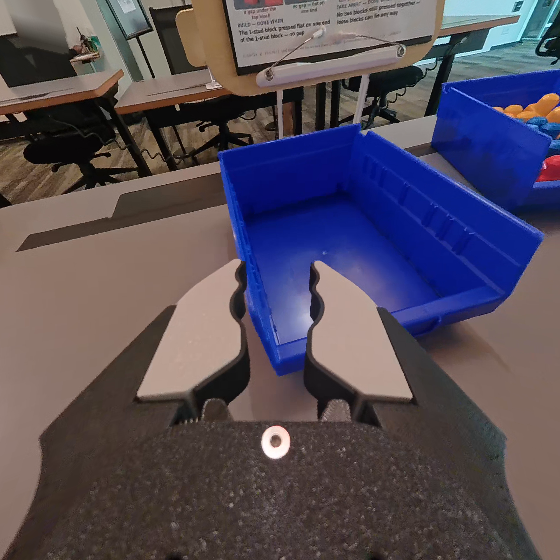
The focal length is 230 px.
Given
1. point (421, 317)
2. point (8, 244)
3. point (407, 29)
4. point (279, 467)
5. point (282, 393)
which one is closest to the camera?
point (279, 467)

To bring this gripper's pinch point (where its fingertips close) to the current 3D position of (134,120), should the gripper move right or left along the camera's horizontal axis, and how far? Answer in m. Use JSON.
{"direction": "left", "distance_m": 2.113}

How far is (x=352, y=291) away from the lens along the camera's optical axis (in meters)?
0.102

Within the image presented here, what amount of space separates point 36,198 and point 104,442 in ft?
10.383

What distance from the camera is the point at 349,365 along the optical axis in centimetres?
7.0

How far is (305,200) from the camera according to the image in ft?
1.336

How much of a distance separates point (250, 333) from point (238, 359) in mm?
186

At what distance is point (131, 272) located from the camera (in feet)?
1.101

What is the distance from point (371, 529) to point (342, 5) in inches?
19.01

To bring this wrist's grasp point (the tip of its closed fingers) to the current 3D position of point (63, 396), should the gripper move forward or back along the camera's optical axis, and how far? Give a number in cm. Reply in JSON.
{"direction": "forward", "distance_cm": 8.5}

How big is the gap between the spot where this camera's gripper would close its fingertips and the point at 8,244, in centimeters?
55.0

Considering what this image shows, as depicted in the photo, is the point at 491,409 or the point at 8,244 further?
the point at 8,244

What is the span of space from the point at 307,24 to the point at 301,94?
141.7cm

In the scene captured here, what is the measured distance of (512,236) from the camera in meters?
0.181

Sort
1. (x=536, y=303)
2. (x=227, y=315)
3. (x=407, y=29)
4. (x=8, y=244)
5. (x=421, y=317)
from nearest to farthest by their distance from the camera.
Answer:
(x=227, y=315) → (x=421, y=317) → (x=536, y=303) → (x=407, y=29) → (x=8, y=244)

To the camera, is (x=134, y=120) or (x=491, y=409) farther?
(x=134, y=120)

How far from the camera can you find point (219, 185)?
48.1cm

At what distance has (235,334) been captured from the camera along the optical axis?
7.9 cm

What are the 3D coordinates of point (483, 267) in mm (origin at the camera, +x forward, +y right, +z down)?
(207, 179, -11)

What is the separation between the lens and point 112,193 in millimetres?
505

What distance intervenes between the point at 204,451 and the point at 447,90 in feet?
2.002

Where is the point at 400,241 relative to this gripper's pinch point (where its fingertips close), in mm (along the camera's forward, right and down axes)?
(160, 156, -41)

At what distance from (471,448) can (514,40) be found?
24.130 ft

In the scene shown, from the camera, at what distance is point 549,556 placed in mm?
138

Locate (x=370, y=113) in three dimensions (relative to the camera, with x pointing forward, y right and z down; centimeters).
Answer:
(227.5, 87.4, -161.4)

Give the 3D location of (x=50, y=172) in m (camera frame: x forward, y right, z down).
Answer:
(2.578, -2.520, -1.183)
